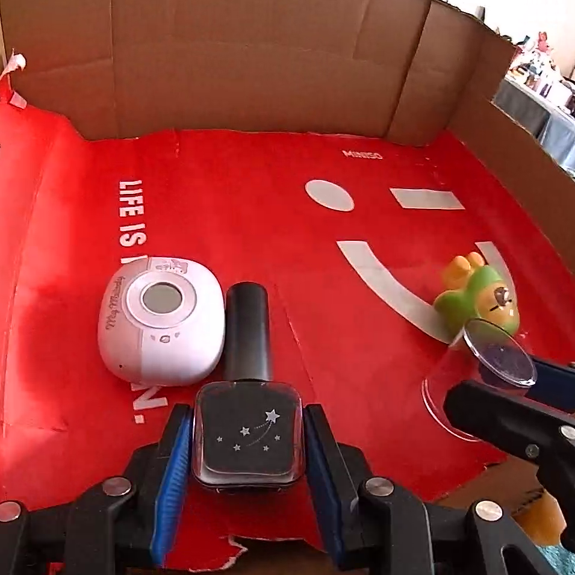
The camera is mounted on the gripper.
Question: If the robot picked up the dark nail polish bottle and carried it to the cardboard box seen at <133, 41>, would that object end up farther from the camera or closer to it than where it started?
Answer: farther

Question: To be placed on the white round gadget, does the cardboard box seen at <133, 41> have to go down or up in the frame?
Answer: down

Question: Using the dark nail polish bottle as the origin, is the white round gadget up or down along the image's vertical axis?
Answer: up

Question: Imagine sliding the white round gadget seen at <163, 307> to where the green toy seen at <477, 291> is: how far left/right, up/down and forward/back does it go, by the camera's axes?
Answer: 13.4 cm right, then 0.9 cm up, then 2.2 cm forward

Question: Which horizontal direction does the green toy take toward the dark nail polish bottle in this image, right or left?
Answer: left

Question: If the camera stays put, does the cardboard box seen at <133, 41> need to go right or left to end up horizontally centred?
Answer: right

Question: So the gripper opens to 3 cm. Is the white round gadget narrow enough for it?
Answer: nope

